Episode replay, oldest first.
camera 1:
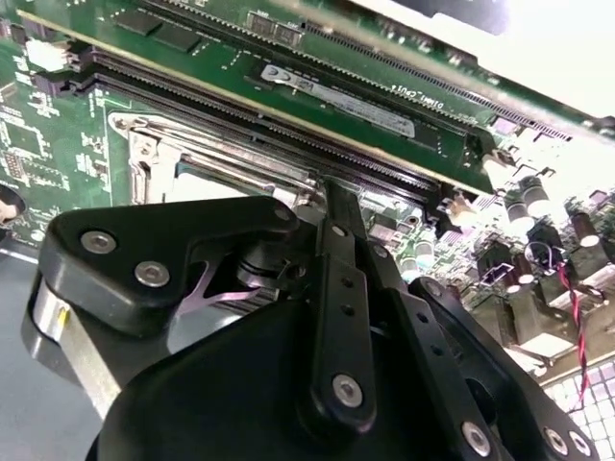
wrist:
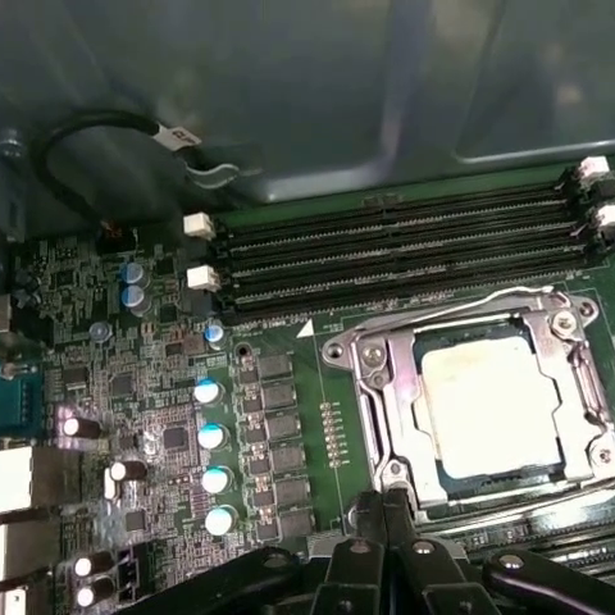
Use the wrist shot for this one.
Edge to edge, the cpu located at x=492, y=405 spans 0.04 metres.
